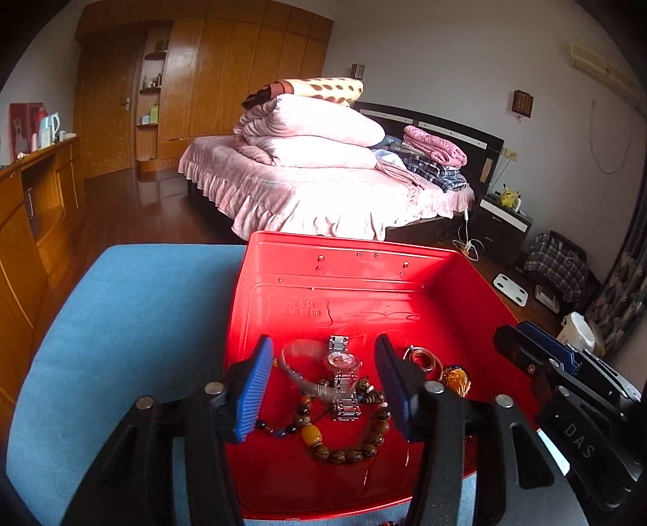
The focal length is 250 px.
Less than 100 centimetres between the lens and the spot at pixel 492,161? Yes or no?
No.
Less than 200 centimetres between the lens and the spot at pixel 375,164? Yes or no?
Yes.
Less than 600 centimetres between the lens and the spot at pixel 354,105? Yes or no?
Yes.
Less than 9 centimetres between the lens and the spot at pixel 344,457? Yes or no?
No.
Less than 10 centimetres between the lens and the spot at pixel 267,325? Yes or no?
No.
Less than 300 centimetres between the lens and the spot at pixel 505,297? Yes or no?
Yes.
